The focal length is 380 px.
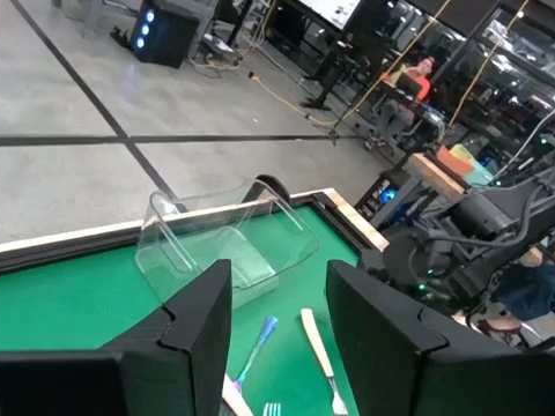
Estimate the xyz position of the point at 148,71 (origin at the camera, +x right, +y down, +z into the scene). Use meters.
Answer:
(-1.127, -1.192, 3.171)

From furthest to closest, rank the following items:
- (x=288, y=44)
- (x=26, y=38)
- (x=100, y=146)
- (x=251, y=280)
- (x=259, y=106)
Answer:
(x=288, y=44) > (x=259, y=106) > (x=26, y=38) > (x=100, y=146) > (x=251, y=280)

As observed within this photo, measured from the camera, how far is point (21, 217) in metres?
1.442

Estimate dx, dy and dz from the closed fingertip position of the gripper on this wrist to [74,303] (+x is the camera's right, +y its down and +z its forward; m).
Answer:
(-0.239, 0.092, 0.307)

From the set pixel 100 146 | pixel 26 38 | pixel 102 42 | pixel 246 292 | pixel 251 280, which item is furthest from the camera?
pixel 102 42

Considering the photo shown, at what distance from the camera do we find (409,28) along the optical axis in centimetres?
457.3

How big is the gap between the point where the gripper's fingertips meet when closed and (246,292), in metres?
0.469

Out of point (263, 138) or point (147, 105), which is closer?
point (147, 105)

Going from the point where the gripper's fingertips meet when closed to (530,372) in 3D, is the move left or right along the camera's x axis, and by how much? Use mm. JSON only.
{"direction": "right", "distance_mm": 26}

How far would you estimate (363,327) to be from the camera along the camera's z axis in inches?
3.22

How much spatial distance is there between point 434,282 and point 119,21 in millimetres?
3789

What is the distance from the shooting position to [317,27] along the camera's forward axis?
17.765 feet

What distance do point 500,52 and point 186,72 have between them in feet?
11.322

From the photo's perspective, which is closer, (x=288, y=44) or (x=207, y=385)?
(x=207, y=385)

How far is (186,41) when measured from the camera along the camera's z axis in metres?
3.389

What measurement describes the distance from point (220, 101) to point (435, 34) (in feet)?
9.090

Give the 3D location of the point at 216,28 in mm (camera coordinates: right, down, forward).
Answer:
(-764, -2233, 4602)

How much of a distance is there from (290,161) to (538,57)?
3.086m

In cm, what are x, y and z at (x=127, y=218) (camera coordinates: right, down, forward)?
(-73.1, 5.4, 176.2)

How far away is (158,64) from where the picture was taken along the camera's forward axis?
3.377 m

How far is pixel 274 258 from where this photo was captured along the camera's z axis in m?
0.685

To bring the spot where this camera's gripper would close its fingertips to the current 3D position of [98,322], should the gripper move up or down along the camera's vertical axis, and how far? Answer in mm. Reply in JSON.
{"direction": "down", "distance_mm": 114}

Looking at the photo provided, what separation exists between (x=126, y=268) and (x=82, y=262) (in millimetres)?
57

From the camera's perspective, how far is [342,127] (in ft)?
16.473

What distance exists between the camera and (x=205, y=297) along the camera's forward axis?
7.8 cm

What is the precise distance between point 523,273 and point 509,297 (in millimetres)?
165

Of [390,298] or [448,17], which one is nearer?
[390,298]
